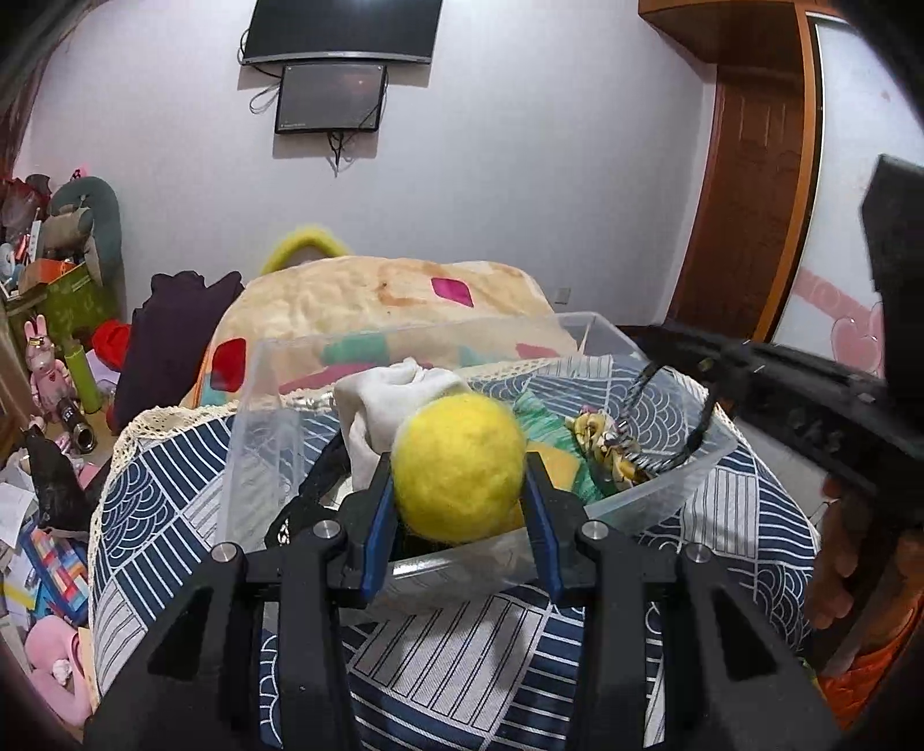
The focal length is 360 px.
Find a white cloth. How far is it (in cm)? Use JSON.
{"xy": [376, 400], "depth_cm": 12.2}
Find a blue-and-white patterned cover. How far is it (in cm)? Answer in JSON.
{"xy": [479, 673], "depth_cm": 12.0}
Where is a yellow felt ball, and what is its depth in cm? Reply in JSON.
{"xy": [460, 452], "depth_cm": 9.3}
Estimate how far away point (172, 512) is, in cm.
16.1
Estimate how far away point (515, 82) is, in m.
1.129
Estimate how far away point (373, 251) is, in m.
1.400
